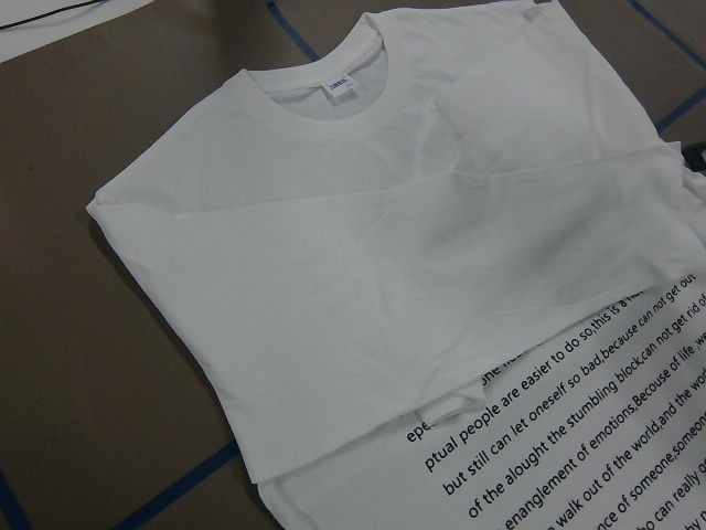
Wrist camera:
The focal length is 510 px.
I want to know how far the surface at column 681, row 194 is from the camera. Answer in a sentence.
The scene depth at the surface at column 681, row 194 is 510 millimeters.
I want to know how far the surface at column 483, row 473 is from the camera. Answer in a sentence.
The scene depth at the surface at column 483, row 473 is 378 millimeters.
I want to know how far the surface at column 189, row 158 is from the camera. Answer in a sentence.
The scene depth at the surface at column 189, row 158 is 445 millimeters.
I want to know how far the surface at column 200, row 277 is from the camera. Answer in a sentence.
The scene depth at the surface at column 200, row 277 is 405 millimeters.
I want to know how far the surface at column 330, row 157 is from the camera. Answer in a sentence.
The scene depth at the surface at column 330, row 157 is 469 millimeters.
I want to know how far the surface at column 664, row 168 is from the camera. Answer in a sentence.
The scene depth at the surface at column 664, row 168 is 522 millimeters.
